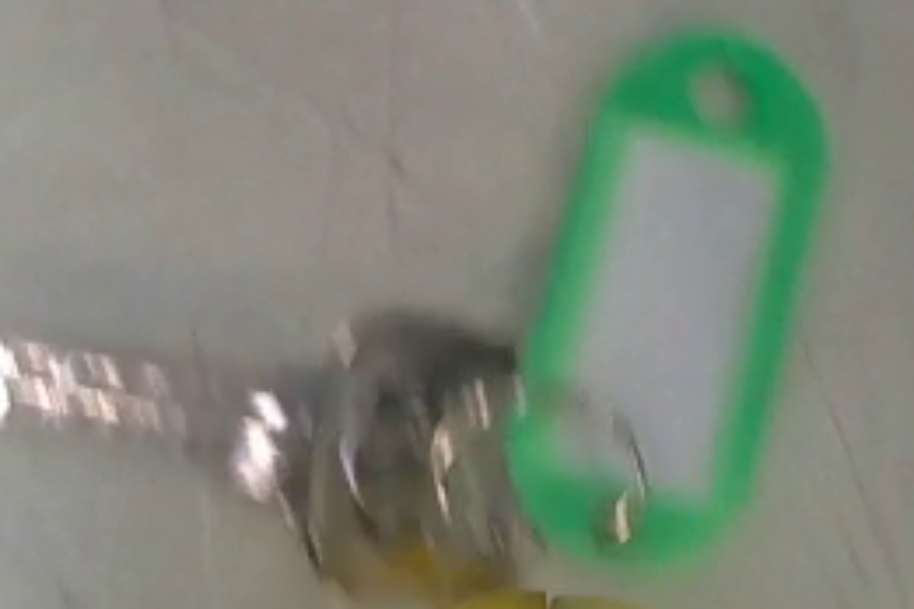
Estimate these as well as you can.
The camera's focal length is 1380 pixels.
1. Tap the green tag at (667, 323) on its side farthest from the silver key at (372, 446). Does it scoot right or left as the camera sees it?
left
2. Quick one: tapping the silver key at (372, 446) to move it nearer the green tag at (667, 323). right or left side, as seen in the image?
left
